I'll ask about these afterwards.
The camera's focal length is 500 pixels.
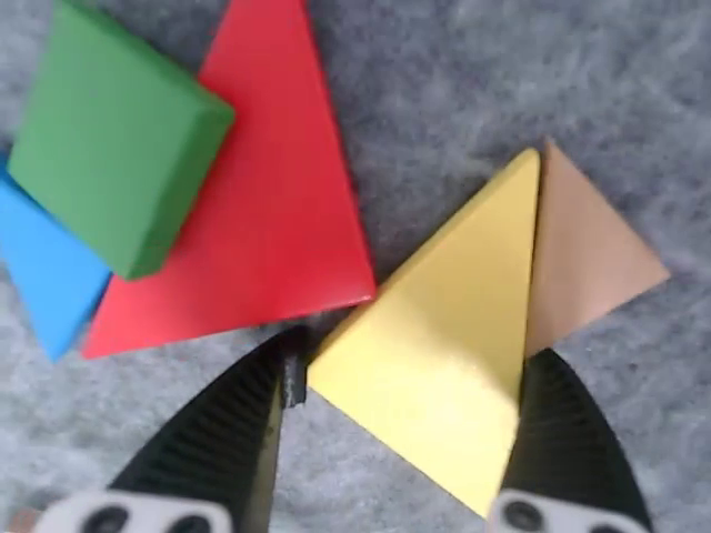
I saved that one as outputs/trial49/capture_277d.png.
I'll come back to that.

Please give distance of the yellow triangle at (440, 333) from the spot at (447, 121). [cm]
Approximately 4.1 cm
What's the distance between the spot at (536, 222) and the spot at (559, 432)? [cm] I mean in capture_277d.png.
Approximately 3.8 cm
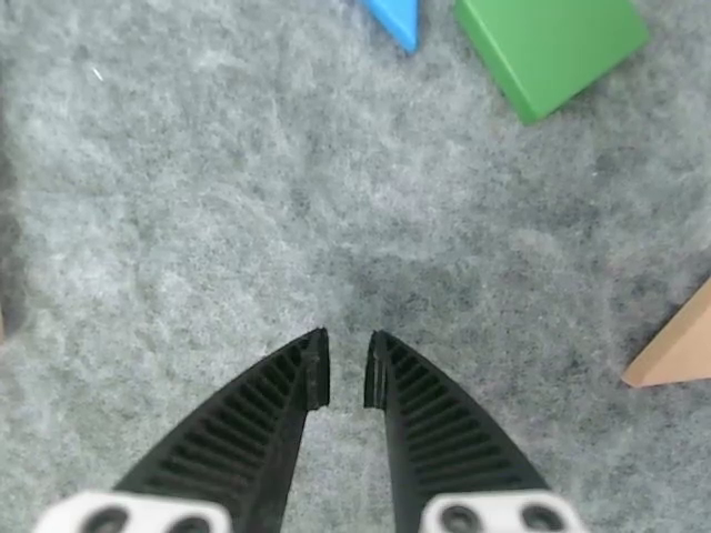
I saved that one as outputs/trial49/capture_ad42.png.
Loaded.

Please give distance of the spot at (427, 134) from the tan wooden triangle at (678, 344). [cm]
Approximately 8.8 cm
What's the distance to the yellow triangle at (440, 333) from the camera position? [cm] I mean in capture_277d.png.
Approximately 10.1 cm
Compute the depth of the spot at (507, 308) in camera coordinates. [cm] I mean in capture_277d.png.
Approximately 9.9 cm
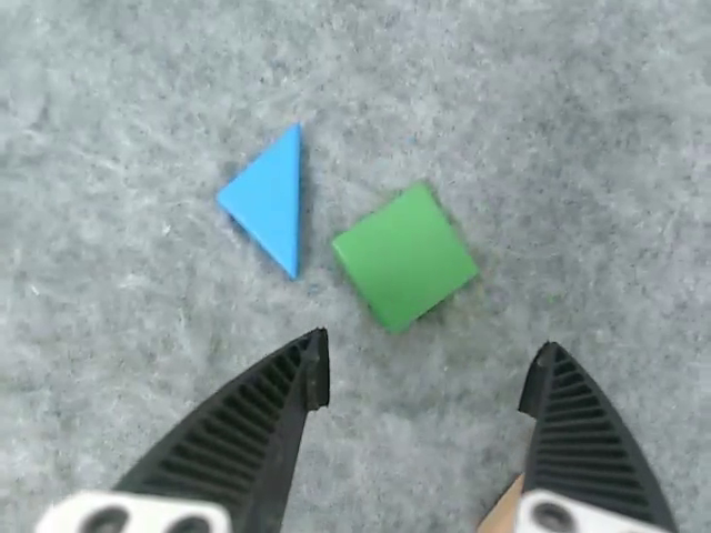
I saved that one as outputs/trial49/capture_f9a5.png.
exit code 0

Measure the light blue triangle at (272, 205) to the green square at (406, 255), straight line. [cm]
Approximately 4.4 cm
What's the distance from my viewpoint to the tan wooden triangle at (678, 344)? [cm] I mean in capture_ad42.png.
Approximately 13.5 cm
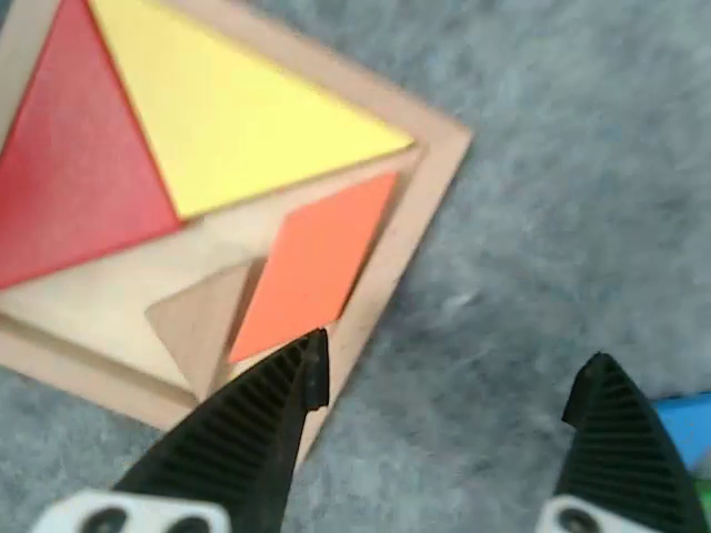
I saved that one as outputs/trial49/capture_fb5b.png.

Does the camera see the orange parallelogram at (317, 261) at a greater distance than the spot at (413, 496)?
Nope
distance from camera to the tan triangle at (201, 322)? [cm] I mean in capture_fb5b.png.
Approximately 15.1 cm
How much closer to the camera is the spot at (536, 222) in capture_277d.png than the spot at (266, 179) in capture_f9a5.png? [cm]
5.8 cm
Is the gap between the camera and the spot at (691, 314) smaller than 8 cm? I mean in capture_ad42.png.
Nope
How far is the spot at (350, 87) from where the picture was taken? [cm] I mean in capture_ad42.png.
Approximately 12.8 cm
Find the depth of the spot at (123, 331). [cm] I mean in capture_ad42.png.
Approximately 13.4 cm
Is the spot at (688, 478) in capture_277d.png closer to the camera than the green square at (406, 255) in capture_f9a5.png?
Yep
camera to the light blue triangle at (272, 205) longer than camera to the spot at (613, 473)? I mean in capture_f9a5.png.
Yep
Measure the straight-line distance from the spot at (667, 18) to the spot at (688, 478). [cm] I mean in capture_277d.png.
Approximately 10.7 cm
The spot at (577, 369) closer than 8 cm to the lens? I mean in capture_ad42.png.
Nope
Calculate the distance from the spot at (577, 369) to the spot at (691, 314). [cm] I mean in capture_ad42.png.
Approximately 3.3 cm
